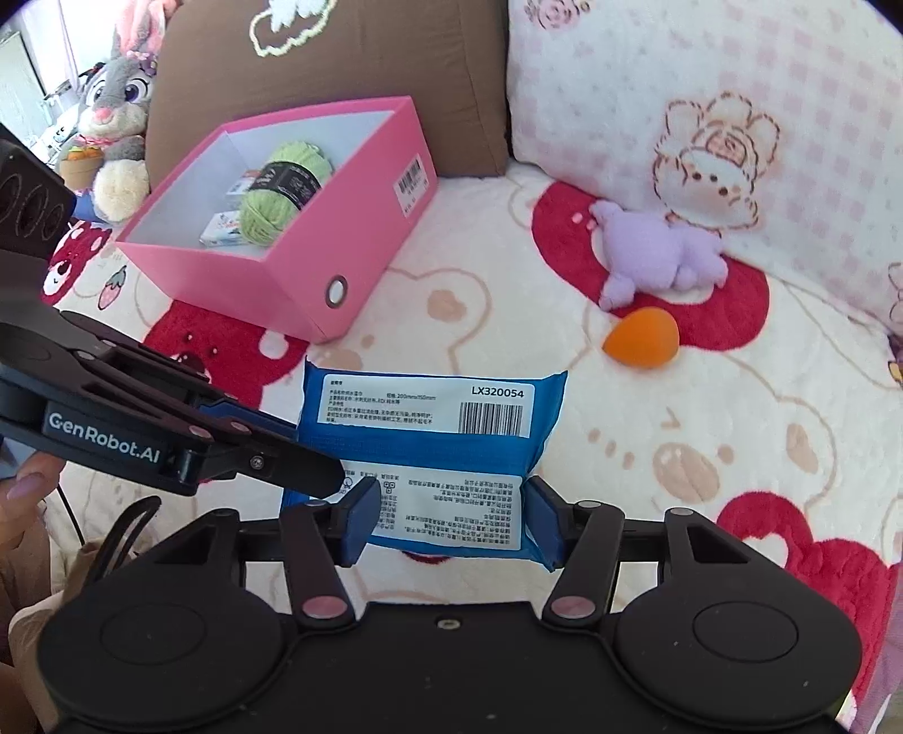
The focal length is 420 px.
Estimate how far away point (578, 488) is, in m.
0.244
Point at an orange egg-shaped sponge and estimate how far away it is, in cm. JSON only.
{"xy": [641, 338], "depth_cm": 25.2}
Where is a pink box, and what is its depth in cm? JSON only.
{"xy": [292, 282], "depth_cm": 26.2}
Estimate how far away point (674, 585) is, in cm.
5.6
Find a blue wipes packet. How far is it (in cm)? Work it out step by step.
Pixel: (430, 441)
Edge pixels: (420, 551), (434, 375)
Apparent span = √((434 − 420)² + (551 − 375)²) = 177 px
Real span ≈ 6.6 cm
Distance = focal length × real span ÷ apparent span = 420 × 6.6 ÷ 177 = 15.7 cm
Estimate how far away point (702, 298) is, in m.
0.283
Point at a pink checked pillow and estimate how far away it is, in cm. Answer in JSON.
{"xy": [705, 113], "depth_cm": 21.7}
